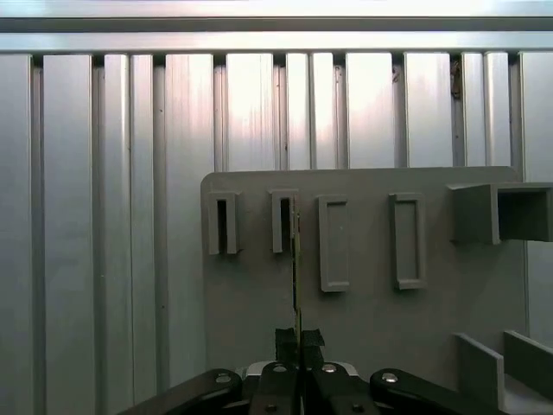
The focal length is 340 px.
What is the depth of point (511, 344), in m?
0.214
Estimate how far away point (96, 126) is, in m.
0.225
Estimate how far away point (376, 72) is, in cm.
22.7
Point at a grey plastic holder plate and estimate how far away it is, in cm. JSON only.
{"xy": [389, 284], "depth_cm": 21.7}
